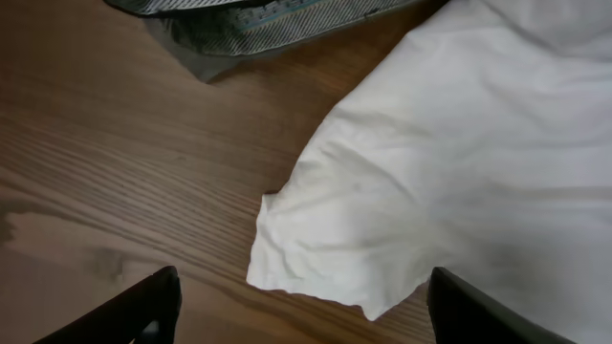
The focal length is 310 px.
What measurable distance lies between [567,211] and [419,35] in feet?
0.73

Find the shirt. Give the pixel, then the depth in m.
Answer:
(402, 202), 0.300 m

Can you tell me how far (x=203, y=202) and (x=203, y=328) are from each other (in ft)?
0.51

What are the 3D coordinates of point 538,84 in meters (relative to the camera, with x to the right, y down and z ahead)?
(0.202, -0.077, 0.267)

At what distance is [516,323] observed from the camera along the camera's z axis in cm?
6.2

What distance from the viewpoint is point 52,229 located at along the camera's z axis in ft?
1.05

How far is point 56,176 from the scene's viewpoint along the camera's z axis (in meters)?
0.30

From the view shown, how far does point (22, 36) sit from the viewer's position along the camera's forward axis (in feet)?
0.88

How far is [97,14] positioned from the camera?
26.1 cm

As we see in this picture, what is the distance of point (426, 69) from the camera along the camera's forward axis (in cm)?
26.7

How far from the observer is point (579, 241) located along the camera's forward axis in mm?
306

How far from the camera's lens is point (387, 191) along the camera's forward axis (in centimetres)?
29.8

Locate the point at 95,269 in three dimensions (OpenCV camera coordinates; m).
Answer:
(-0.229, 0.105, 0.333)

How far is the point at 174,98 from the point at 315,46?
0.13 metres

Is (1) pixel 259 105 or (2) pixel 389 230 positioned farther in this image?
(2) pixel 389 230

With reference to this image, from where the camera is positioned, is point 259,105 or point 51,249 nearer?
point 259,105

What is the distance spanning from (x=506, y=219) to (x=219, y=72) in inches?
11.99
